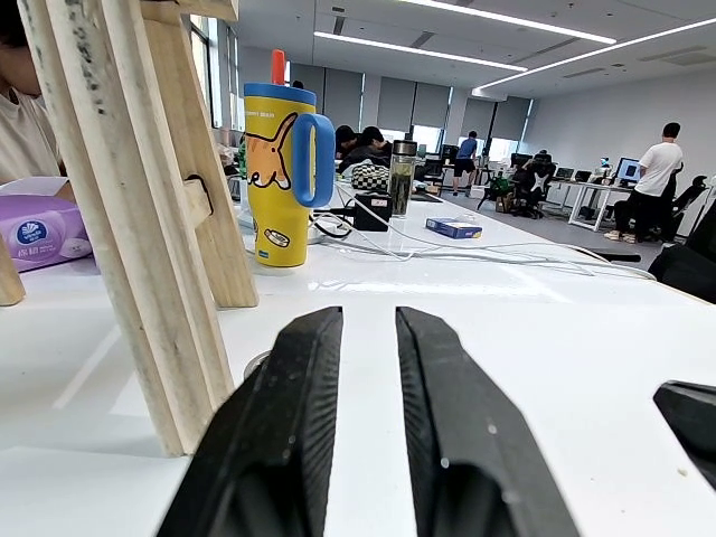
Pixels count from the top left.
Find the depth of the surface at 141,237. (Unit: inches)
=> 5.3 in.
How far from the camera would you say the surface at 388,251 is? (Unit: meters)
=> 0.565 m.
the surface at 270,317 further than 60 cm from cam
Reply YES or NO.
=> NO.
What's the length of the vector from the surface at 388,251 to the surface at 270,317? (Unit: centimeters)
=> 29.5 cm.
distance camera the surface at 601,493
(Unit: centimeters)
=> 17.2 cm.
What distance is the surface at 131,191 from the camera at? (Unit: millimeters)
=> 129 mm.
